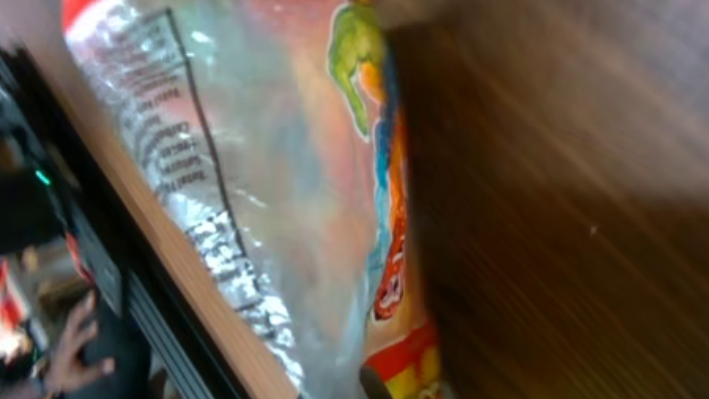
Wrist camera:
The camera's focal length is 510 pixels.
- Depth to the surface at [101, 238], please.
1) 56.1 cm 2) 34.7 cm
- 2) 34.7 cm
- I'm wondering how far the surface at [353, 365] is from the surface at [101, 238].
1) 65.9 cm 2) 31.8 cm 3) 15.3 cm 4) 136.6 cm
- 2) 31.8 cm
- Straight-line distance, the surface at [690, 361] to the surface at [660, 37]?
1) 6.6 cm 2) 4.6 cm
- 1) 6.6 cm
- Q: distance between the surface at [623, 115] and the surface at [667, 85]?
- 0.9 cm
- How far from the camera would you say the surface at [353, 365] is?
1) 14.8 cm 2) 8.2 cm
- 2) 8.2 cm
- Determine whether the surface at [599, 100] is located at a distance greater than 25 cm from the camera.
1) Yes 2) No
- 2) No
